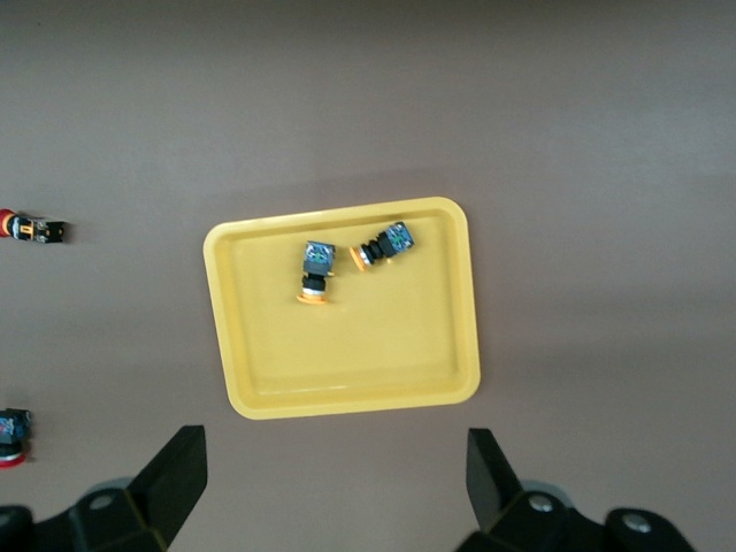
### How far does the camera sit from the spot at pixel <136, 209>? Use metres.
approximately 0.594 metres

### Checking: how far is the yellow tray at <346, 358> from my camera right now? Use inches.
approximately 23.8 inches

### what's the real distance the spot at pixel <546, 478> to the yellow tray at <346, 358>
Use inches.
approximately 12.7 inches

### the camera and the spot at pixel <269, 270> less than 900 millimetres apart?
yep

